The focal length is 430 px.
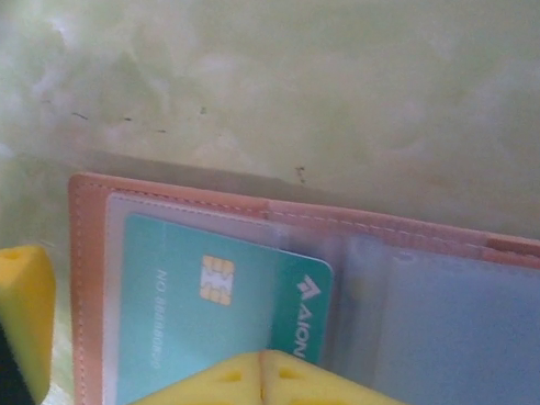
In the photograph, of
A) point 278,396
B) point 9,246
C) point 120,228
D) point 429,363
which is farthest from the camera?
point 9,246

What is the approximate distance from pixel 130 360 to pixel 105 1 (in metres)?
0.099

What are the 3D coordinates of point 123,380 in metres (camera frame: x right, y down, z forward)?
(-0.043, 0.052, 0.123)

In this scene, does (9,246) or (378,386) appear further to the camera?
(9,246)

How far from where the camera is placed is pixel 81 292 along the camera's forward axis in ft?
0.410

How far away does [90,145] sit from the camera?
4.70 inches

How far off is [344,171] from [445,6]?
3.7cm

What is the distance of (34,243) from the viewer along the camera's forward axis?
135 mm

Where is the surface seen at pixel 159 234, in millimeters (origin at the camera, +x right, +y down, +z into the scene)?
(-29, 8, 110)

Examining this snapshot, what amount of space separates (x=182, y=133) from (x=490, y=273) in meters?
0.076

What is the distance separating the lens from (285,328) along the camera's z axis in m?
0.099

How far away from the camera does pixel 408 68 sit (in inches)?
3.35

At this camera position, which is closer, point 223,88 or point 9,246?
point 223,88

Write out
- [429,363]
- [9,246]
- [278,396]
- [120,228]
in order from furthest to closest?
[9,246], [120,228], [429,363], [278,396]

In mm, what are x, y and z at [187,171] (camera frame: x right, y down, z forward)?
(-21, -8, 108)

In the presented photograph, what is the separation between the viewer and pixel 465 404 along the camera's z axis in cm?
8.9

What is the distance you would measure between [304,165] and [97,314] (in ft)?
0.252

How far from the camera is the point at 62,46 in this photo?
0.119 metres

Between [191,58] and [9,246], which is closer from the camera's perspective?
[191,58]

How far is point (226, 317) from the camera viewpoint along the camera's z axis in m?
0.105

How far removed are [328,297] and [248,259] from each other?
0.81 inches

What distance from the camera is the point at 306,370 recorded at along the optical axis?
0.263ft

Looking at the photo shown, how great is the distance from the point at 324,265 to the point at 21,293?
0.226 feet
